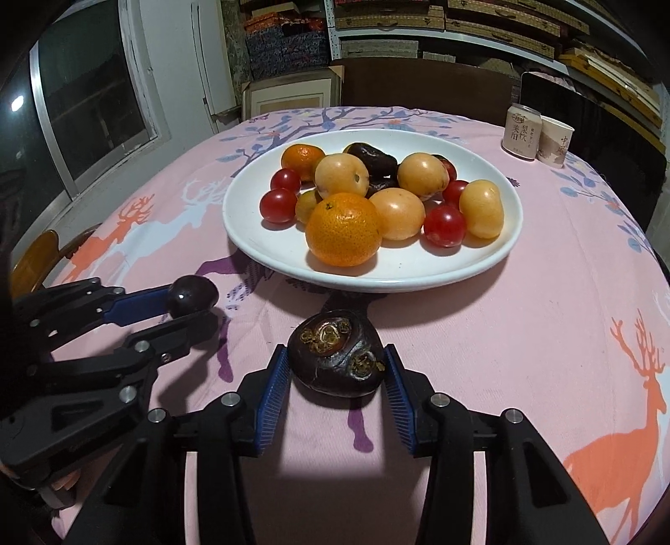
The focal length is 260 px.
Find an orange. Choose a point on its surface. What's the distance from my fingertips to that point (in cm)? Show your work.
Where the fingertips would meet: pixel (339, 357), depth ≈ 12.9 cm
Orange: pixel (343, 233), depth ≈ 14.1 cm
Forward = object depth - fingertip depth = 14.1 - 12.9 = 1.2 cm
Right of the fingertips ≈ 0.2 cm
Down from the fingertips ≈ -6.5 cm
Straight-line distance = √(forward² + right² + down²) = √(1.2² + 0.2² + (-6.5)²) = 6.6 cm
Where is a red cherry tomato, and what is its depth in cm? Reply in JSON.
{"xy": [445, 222], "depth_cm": 15.8}
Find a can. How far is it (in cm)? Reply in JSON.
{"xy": [524, 122], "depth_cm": 26.2}
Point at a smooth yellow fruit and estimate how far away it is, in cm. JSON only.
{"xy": [480, 203], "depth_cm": 15.1}
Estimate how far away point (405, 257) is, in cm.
17.2
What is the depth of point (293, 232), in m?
0.198
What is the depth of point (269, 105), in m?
1.183
